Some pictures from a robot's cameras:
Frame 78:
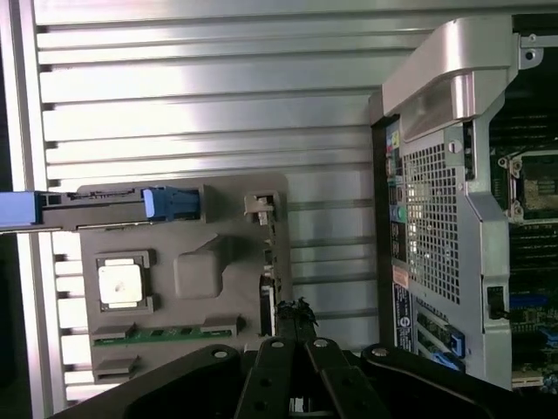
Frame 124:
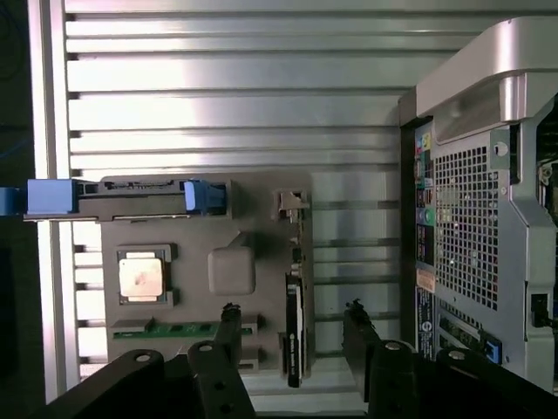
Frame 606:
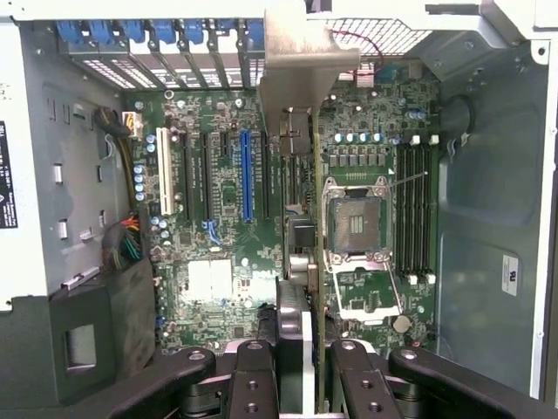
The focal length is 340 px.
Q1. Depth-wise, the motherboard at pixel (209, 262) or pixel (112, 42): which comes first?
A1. pixel (112, 42)

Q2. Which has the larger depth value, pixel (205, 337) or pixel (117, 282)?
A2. pixel (205, 337)

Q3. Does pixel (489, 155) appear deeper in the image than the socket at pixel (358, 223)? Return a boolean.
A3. false

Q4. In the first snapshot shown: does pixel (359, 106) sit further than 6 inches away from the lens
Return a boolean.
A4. true

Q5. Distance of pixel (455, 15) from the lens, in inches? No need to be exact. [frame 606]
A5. 9 inches

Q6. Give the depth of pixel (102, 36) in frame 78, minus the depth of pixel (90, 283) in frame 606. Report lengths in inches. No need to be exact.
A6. 4 inches

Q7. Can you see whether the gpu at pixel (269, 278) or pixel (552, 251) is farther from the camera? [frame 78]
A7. pixel (552, 251)

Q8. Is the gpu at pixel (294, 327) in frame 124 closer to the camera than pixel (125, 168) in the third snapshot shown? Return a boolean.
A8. true

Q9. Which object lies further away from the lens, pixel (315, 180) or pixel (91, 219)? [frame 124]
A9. pixel (315, 180)

